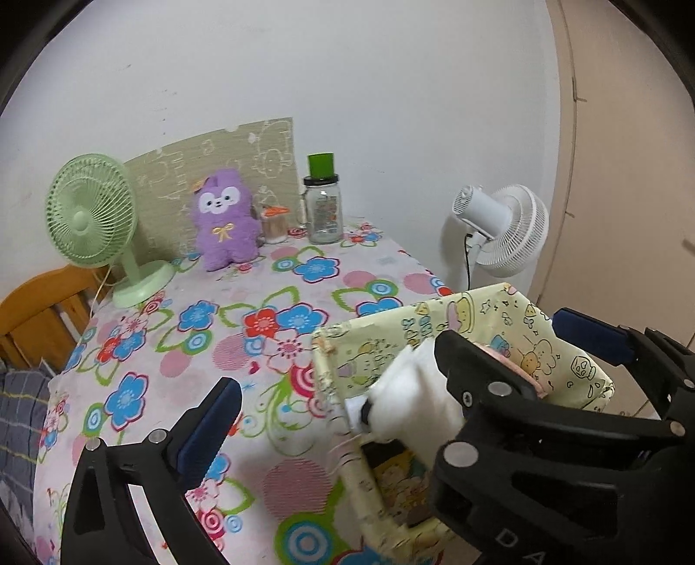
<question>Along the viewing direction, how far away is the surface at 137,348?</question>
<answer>316 mm</answer>
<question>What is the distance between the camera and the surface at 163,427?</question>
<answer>217 mm</answer>
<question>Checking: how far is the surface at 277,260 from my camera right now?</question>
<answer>505 mm</answer>
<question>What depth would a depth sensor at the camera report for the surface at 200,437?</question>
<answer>72 mm</answer>
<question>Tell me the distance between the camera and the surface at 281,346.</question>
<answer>317 mm</answer>
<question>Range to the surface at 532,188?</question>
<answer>829 mm</answer>
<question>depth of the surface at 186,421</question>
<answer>75 mm</answer>
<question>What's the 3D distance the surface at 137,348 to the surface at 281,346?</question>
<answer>250 mm</answer>
